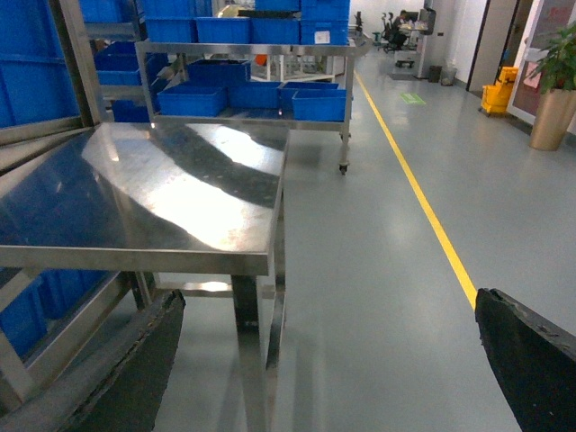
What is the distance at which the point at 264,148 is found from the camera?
865mm

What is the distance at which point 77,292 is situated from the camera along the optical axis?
1.131 metres

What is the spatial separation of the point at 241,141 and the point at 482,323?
2.825 feet

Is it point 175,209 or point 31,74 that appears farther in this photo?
point 31,74

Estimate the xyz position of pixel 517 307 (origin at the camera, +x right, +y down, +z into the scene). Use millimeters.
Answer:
(55, 20, 89)

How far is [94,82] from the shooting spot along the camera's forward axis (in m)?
0.980

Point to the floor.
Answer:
(387, 253)

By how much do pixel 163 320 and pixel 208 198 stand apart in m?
0.560

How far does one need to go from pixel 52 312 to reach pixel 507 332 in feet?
3.908

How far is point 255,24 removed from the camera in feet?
8.043

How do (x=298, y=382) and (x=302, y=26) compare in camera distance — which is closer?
(x=298, y=382)

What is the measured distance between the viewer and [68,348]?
1004 mm

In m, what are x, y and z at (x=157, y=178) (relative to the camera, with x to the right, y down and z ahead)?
(-0.265, -0.089, 0.704)

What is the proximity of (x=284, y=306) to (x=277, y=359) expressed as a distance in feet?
0.778

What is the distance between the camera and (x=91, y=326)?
3.631ft

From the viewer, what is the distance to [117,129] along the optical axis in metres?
0.995

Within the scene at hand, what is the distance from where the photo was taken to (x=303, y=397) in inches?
45.78

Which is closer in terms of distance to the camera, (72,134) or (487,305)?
(487,305)
